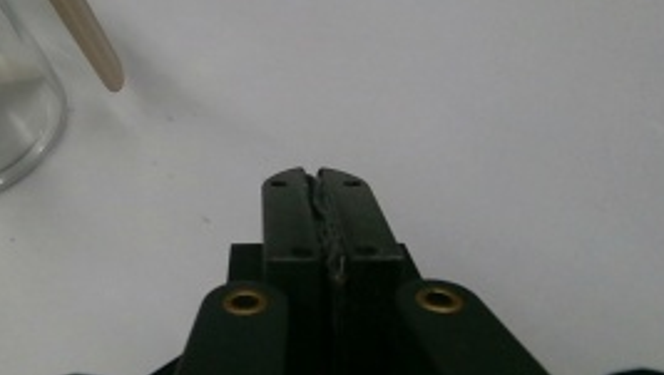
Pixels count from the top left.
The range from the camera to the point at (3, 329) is 174 mm.
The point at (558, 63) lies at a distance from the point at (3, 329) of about 235 mm.
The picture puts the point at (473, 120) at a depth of 217 mm.
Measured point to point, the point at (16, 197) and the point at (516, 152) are 194 mm apart.
